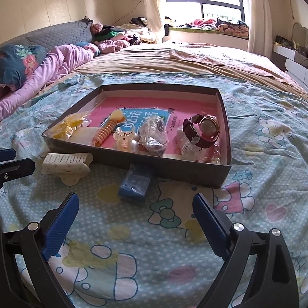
Which one is closer to the lens, the tan blanket @ (161, 60) or the shallow dark box @ (156, 166), in this image?
shallow dark box

Which one is closer to the lens, the small blue box @ (134, 183) or the surface at (213, 234), in this image?
surface at (213, 234)

Which one is closer to the lens, the surface at (127, 100) or the surface at (107, 29), in this image?
surface at (127, 100)

Which one is closer to the lens, the surface at (127, 34) or the surface at (238, 175), in this image?
surface at (238, 175)

What depth does the camera see the surface at (114, 199) at? In mm, please. Number only.
171

